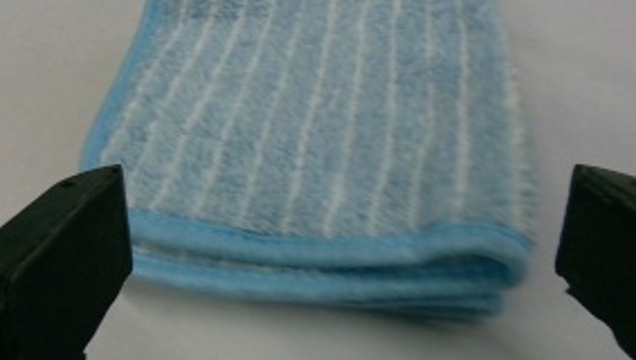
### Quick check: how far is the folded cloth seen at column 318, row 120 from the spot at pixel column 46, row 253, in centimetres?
11.5 centimetres

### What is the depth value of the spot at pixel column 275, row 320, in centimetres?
15.2 centimetres

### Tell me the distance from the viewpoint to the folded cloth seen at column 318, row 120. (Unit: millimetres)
170 millimetres

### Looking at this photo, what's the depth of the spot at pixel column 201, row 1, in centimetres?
20.8 centimetres

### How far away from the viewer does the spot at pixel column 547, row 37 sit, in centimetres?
20.5 centimetres

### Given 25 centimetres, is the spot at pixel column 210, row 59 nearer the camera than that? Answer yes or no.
Yes

